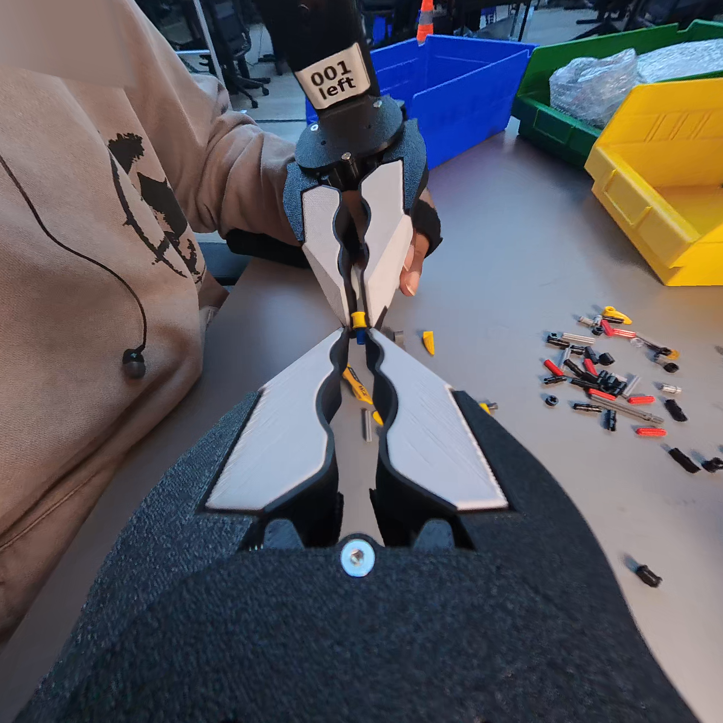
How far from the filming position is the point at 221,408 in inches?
9.52

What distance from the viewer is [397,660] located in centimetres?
4.1

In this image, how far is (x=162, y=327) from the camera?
9.22 inches

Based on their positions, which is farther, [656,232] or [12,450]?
[656,232]

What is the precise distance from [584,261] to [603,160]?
131 millimetres

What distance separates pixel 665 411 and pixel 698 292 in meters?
0.150

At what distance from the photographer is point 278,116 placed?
9.063 feet

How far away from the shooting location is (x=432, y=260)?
1.098 feet

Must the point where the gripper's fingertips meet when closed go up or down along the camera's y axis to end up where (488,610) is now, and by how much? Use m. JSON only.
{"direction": "down", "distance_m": 0.052}

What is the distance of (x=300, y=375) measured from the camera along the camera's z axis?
10.2cm

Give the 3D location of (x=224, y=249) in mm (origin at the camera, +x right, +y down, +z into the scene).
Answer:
(-203, -166, 449)

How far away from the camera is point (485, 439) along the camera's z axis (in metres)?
0.079

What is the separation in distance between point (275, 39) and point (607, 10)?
4.903 m

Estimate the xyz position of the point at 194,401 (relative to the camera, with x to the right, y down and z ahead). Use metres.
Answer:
(-0.136, 0.033, 0.247)

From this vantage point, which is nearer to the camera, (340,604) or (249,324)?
(340,604)

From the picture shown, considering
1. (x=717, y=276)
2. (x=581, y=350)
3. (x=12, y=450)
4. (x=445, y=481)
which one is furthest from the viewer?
(x=717, y=276)

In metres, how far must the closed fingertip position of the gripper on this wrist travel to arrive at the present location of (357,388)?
0.086

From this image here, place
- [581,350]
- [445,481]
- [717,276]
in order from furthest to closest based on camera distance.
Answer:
[717,276]
[581,350]
[445,481]

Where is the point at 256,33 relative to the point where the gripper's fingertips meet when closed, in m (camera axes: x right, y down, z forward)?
(-1.325, -4.111, 3.665)

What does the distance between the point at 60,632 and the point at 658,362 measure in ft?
1.405

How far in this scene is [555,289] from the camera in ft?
0.965

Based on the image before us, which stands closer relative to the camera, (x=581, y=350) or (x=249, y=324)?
(x=581, y=350)

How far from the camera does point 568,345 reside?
250mm

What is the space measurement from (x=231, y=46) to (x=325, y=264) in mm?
3914

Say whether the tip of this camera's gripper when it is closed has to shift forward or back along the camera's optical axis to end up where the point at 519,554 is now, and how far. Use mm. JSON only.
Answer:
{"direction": "back", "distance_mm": 97}

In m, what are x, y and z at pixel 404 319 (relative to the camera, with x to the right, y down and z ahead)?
(0.040, -0.040, 0.285)

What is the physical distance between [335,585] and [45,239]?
23.5 centimetres
